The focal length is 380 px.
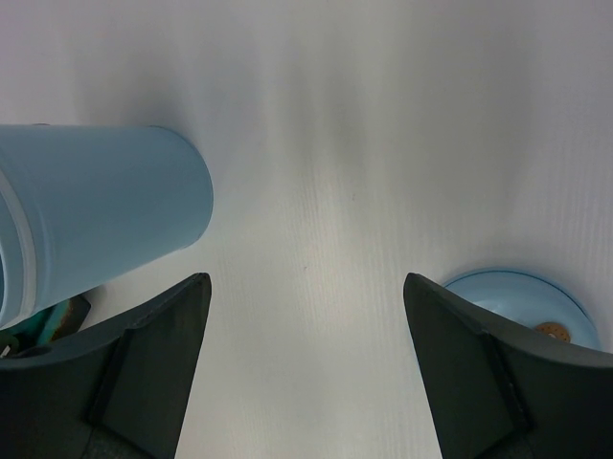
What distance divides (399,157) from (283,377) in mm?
204

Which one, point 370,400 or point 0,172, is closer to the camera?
point 0,172

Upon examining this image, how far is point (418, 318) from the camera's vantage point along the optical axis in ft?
0.432

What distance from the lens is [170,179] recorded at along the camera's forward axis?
255 mm

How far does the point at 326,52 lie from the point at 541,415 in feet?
0.765

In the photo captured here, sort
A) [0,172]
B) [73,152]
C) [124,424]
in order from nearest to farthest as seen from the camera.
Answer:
[124,424], [0,172], [73,152]

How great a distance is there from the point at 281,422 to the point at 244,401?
3.8 centimetres

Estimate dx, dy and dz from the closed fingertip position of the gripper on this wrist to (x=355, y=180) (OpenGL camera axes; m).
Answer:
(0.033, 0.056, -0.105)

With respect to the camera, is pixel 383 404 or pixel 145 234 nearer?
pixel 145 234

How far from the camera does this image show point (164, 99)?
0.292 metres

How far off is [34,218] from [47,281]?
0.033m

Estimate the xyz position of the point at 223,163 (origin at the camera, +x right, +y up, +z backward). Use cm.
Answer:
(-6.6, 5.4, -28.7)

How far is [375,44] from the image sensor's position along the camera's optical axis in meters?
0.229

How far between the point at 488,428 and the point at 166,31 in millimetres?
312

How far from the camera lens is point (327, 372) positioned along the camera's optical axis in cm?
30.1

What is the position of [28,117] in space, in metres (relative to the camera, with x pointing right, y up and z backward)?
(-0.264, 0.109, -0.347)

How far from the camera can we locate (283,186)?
274 millimetres

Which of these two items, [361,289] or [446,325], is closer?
[446,325]

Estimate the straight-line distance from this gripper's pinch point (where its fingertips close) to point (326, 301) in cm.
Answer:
14.0

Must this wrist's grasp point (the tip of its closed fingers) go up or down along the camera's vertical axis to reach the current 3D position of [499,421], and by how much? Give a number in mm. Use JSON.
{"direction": "down", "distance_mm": 19}

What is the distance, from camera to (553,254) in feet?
0.733

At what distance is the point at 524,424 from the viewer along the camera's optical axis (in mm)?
67

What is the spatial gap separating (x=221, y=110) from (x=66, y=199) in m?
0.130

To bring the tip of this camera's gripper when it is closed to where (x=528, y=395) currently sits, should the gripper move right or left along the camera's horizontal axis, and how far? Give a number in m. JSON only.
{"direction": "right", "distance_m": 0.040}

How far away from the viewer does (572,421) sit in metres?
0.057

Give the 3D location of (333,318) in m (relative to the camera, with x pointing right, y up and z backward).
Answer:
(0.018, -0.065, -0.287)

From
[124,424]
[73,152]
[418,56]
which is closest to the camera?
[124,424]
